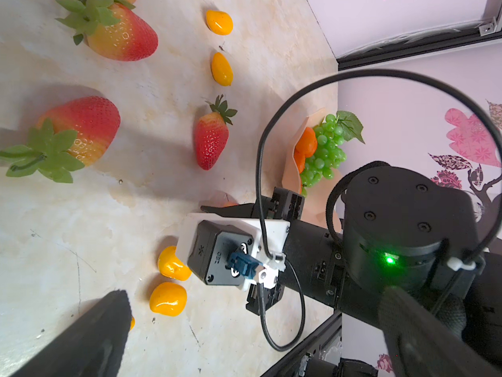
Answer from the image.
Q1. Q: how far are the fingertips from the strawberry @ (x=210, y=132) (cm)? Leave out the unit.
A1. 20.4

